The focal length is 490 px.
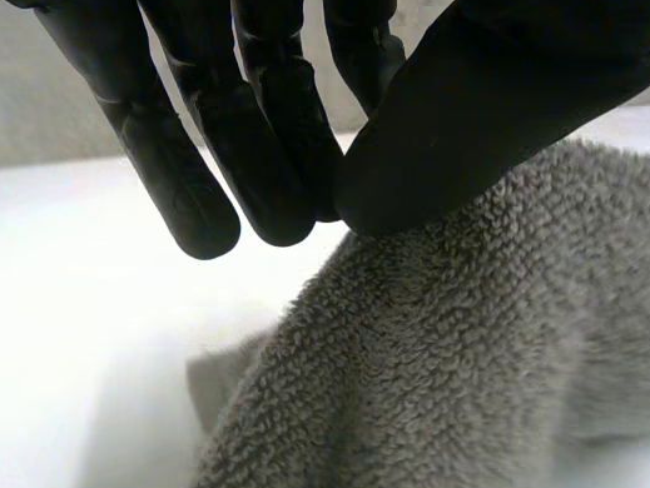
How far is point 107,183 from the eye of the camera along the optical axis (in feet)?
1.849

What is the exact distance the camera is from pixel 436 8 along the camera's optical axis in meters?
0.671

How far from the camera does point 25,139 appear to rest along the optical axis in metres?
0.624

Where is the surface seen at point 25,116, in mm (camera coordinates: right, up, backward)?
(-368, 157, -613)

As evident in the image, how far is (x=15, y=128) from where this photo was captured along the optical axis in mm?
616

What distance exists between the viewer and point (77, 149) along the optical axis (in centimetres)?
64.2

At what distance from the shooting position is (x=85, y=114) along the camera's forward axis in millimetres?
627

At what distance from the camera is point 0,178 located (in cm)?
59.0

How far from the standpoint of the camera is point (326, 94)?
68.5cm

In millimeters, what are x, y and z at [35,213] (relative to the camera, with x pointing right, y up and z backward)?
(-290, 31, -498)

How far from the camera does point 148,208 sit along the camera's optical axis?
1.648 ft
